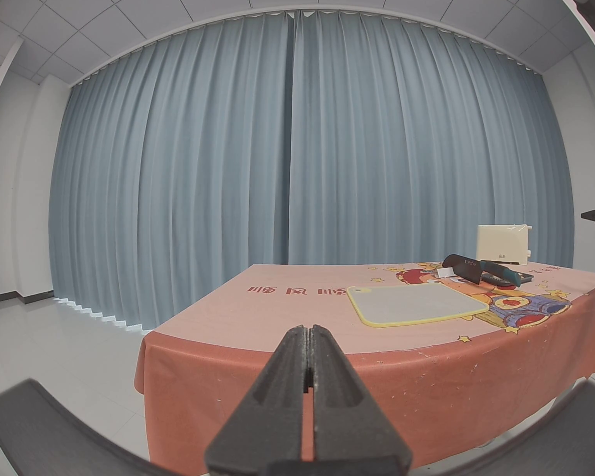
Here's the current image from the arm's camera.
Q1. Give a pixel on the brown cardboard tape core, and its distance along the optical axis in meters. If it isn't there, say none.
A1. none

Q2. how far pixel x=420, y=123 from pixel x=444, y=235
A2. 0.83 m

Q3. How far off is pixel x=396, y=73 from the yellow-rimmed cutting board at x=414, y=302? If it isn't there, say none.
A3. 1.70 m

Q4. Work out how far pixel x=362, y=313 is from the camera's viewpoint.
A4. 0.33 m

